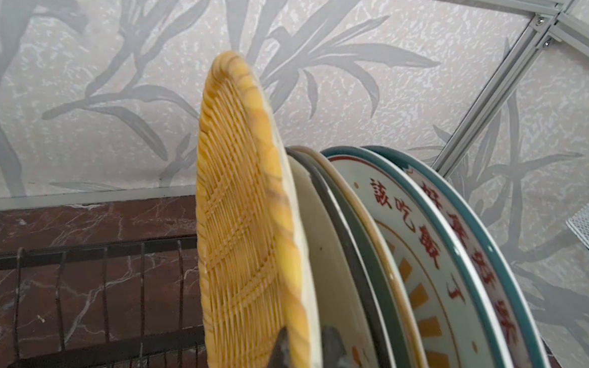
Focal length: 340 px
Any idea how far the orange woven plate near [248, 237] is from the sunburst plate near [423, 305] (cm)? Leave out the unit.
8.5
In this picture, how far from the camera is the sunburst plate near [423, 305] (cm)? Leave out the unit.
15.5
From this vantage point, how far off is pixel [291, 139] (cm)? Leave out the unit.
61.5
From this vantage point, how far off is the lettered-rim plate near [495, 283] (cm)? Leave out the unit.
11.7
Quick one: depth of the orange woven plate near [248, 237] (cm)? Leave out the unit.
16.8
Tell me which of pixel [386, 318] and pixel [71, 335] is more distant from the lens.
pixel [71, 335]
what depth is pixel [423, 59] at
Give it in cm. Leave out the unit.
56.7
